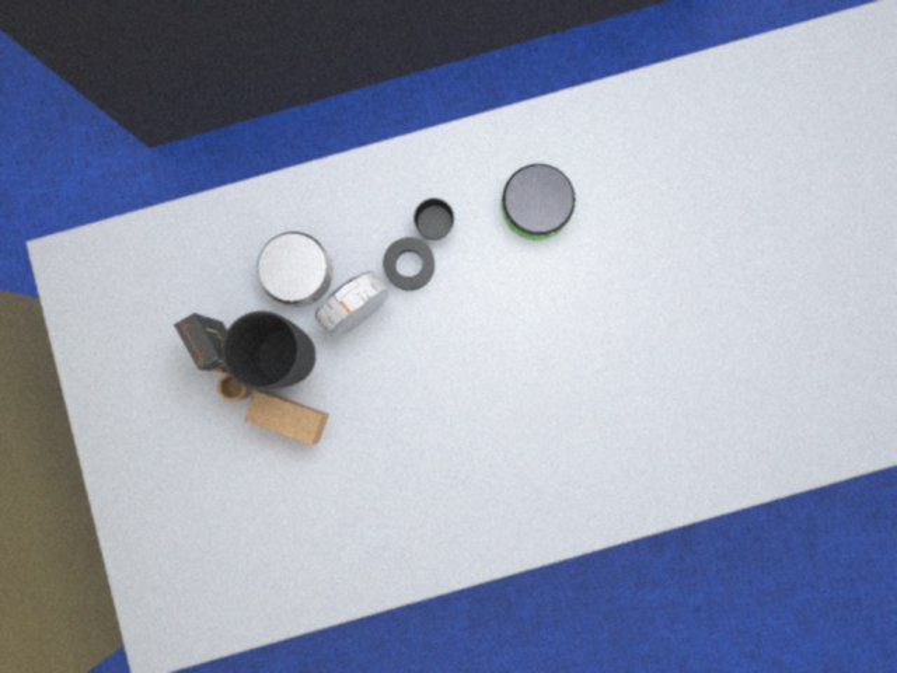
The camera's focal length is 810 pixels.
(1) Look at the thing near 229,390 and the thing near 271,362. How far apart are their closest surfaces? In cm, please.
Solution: about 1.1 centimetres
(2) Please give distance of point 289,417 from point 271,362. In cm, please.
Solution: about 8.5 centimetres
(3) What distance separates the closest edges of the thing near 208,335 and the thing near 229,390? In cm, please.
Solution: about 0.6 centimetres
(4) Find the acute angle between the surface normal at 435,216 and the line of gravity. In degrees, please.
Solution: about 0°
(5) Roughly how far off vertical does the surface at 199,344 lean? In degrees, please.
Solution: about 89°
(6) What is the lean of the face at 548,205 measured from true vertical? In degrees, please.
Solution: about 90°
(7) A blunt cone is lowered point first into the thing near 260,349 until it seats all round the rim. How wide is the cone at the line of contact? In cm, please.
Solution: about 7.5 centimetres
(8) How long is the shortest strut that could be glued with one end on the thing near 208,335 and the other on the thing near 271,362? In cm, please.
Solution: about 0.8 centimetres
